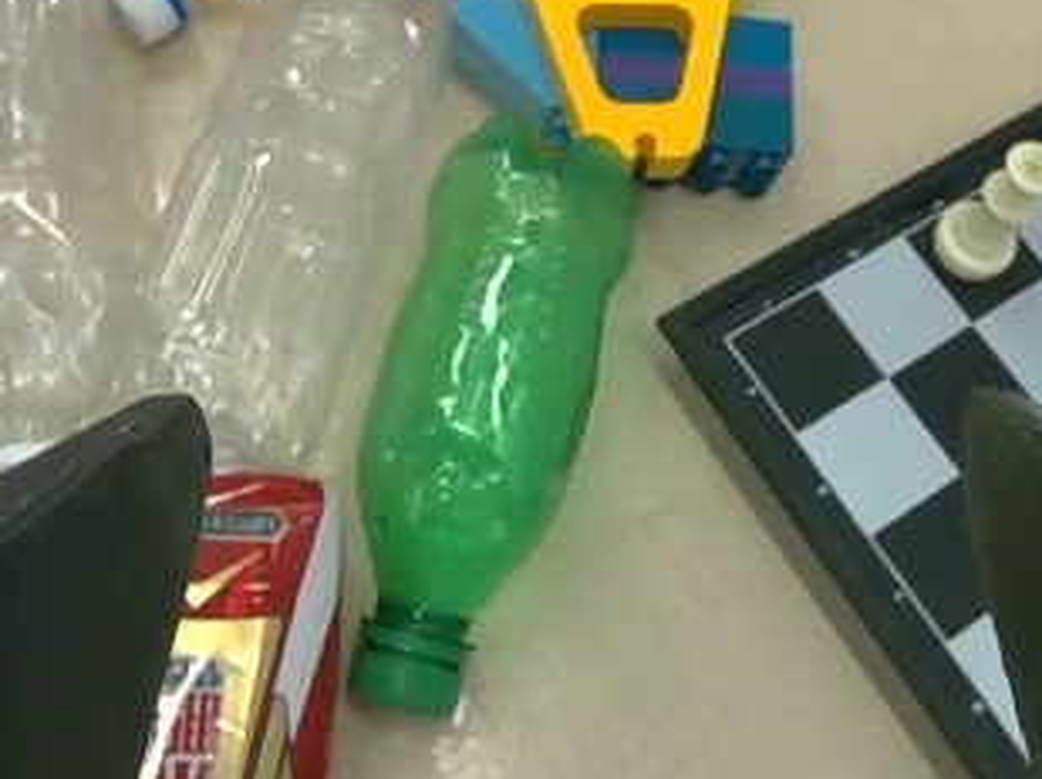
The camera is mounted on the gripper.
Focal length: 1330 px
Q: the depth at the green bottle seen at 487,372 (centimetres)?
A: The z-distance from the camera to the green bottle seen at 487,372 is 34.8 cm.
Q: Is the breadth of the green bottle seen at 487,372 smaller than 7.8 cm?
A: Yep.
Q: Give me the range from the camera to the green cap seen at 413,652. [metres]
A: The depth of the green cap seen at 413,652 is 0.337 m.
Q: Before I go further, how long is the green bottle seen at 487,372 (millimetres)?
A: At its longest, the green bottle seen at 487,372 measures roughly 153 mm.
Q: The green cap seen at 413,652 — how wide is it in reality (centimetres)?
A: The green cap seen at 413,652 is approximately 2.7 cm in width.
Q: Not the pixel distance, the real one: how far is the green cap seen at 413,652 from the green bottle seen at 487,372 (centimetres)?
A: The distance separating the green cap seen at 413,652 and the green bottle seen at 487,372 is roughly 7.3 cm.
